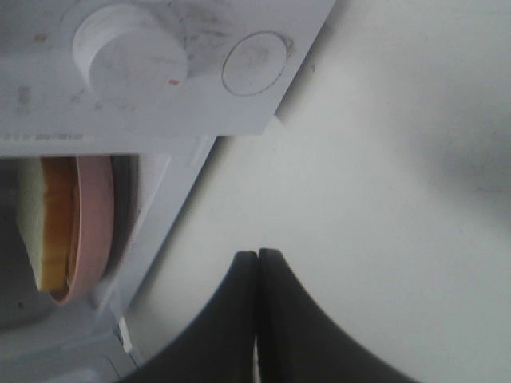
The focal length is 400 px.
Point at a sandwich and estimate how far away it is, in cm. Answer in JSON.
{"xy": [40, 223], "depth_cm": 32.0}
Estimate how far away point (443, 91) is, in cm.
17.1
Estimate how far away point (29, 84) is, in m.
0.144
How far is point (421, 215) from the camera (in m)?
0.182
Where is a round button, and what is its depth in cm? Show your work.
Pixel: (253, 61)
Endpoints: (228, 90), (282, 37)
Span in pixels = sqrt((282 - 228)^2 + (90 - 37)^2) = 76 px
Physical span ≈ 3.5 cm
Distance = focal length * physical span / span in pixels = 400 * 3.5 / 76 = 18.4 cm
